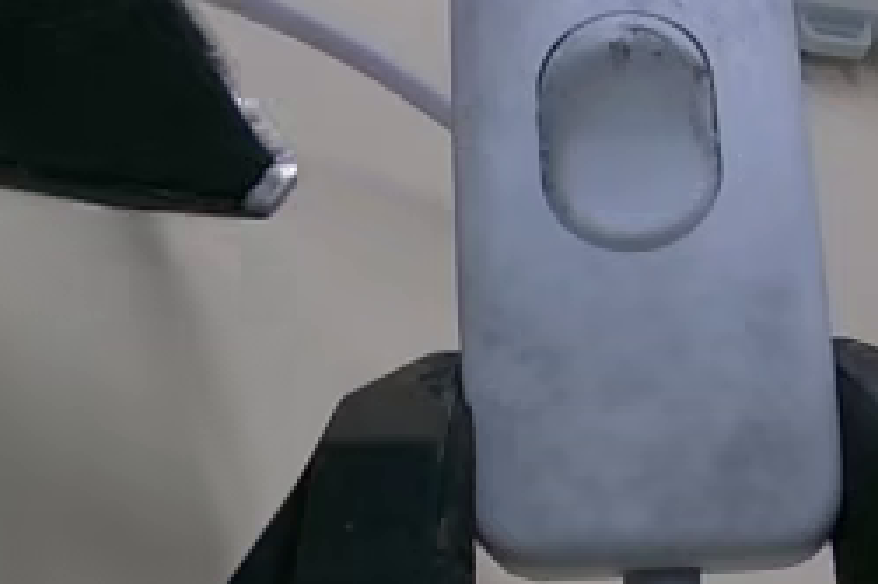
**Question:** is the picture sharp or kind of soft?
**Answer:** pretty soft and a bit blurry

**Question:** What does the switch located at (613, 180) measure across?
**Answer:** Around 12 mm.

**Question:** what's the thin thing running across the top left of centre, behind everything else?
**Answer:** a pale cable or cord

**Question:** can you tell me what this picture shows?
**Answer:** a scuffed grey-blue device with rounded corners and an oval inset is held between two black gripper fingers, with a beige surface behind it.

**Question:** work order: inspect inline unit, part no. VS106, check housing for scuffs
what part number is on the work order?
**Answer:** VS106

